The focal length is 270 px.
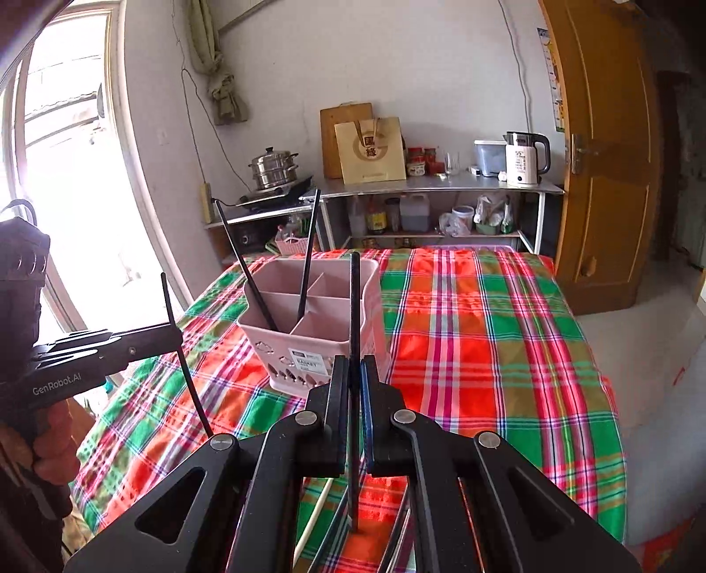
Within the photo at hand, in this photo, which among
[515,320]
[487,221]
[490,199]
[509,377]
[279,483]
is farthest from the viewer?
[487,221]

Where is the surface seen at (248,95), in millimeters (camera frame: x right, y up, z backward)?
(-666, 1300, -1314)

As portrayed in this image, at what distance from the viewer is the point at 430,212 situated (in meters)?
1.447

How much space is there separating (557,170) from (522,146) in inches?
24.76

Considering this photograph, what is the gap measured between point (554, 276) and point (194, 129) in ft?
5.772

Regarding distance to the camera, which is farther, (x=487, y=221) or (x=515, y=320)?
(x=487, y=221)

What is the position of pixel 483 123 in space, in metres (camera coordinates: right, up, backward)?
(0.728, 0.947, -1.134)

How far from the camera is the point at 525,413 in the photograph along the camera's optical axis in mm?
232

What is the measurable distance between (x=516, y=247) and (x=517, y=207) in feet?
0.747

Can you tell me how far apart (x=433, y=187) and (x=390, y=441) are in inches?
43.76

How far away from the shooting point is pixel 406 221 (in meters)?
1.460

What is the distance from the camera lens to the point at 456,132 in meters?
1.214

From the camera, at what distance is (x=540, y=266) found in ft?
1.505

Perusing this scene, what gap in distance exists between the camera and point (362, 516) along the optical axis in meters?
0.187

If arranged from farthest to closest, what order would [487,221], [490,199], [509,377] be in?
[487,221] > [490,199] > [509,377]

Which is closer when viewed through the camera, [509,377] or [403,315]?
[509,377]

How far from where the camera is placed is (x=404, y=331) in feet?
1.257

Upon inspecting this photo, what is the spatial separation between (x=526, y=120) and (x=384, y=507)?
1.725 m

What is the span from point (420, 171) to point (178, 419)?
1.396 meters

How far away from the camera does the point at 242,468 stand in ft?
0.204

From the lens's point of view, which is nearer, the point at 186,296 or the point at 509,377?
the point at 509,377

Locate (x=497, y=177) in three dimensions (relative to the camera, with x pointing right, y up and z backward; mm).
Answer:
(710, 572, -1085)

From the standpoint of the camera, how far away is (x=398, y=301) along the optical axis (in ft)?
1.470
